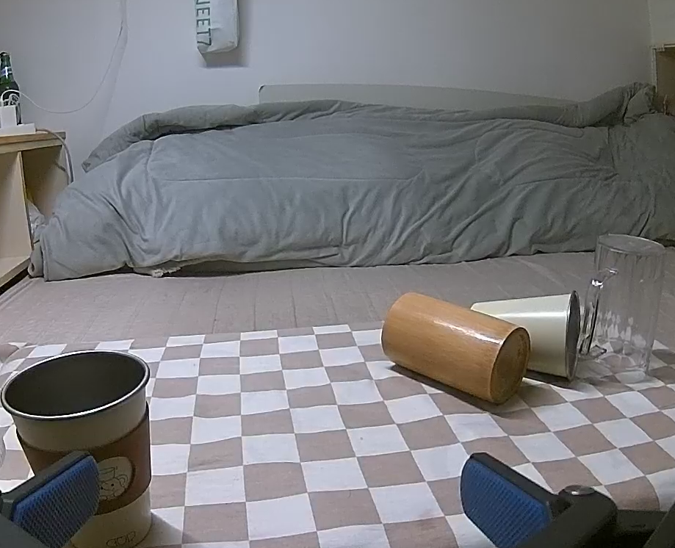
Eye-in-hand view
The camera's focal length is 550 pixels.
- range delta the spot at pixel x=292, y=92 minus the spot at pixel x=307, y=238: 31 centimetres
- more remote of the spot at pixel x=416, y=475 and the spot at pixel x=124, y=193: the spot at pixel x=124, y=193
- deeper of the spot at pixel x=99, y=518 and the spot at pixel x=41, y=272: the spot at pixel x=41, y=272
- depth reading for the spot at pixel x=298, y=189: 120 centimetres
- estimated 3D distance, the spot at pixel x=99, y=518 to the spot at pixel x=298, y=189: 99 centimetres
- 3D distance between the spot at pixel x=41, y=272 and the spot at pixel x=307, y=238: 58 centimetres
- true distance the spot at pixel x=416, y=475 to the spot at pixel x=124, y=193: 96 centimetres
